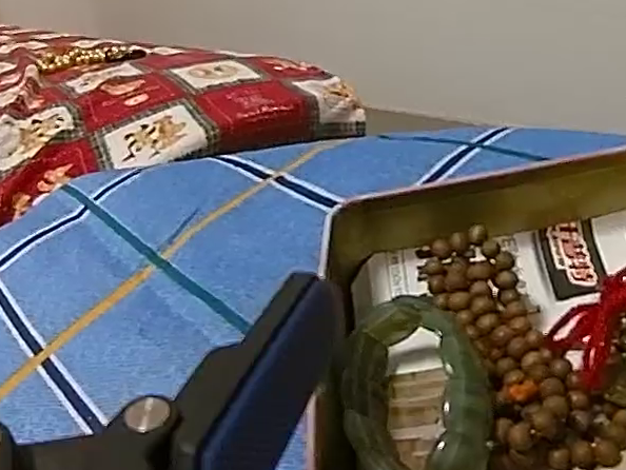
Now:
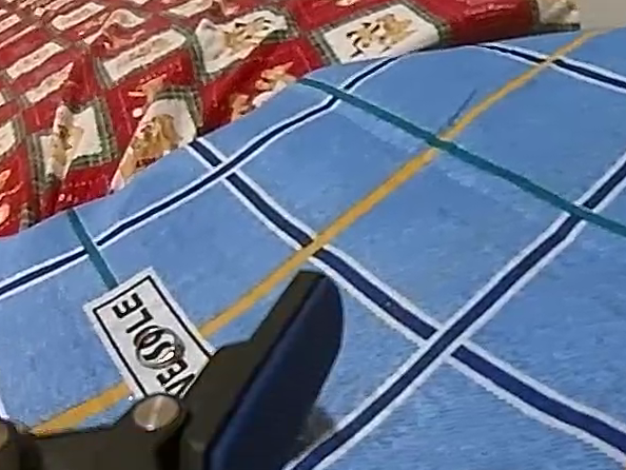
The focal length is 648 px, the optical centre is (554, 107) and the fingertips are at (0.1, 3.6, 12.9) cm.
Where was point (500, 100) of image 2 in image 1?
[217, 219]
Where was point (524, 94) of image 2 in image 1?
[240, 213]
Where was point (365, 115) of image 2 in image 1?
[104, 227]
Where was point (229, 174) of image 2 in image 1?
out of view
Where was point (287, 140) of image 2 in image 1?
[38, 249]
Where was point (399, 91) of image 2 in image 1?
[136, 204]
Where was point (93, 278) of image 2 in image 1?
out of view
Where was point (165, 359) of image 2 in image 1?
out of view
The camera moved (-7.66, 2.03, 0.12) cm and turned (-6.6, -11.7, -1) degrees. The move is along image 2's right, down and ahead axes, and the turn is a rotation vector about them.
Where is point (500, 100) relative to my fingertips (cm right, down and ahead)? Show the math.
Match in image 1: (217, 219)
Lens distortion: too large to triangulate
Depth by eye: about 30.8 cm
Right of the camera = (x - centre x) * depth / focal length = (500 - 554) * 30.8 / 648 = -2.6 cm
Down from the camera = (y - centre y) * depth / focal length = (100 - 107) * 30.8 / 648 = -0.3 cm
Offset = (right, down, depth) - fingertips = (-2.6, -0.3, 30.8) - (0.1, 3.6, 12.9) = (-2.7, -3.9, 17.9) cm
Between the fingers? no
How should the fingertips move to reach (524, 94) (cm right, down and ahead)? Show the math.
Match in image 1: (240, 213)
Lens distortion: too large to triangulate
Depth by eye: about 31.0 cm
Right of the camera = (x - centre x) * depth / focal length = (524 - 554) * 31.0 / 648 = -1.4 cm
Down from the camera = (y - centre y) * depth / focal length = (94 - 107) * 31.0 / 648 = -0.6 cm
Offset = (right, down, depth) - fingertips = (-1.4, -0.6, 31.0) - (0.1, 3.6, 12.9) = (-1.5, -4.2, 18.1) cm
Between the fingers? no
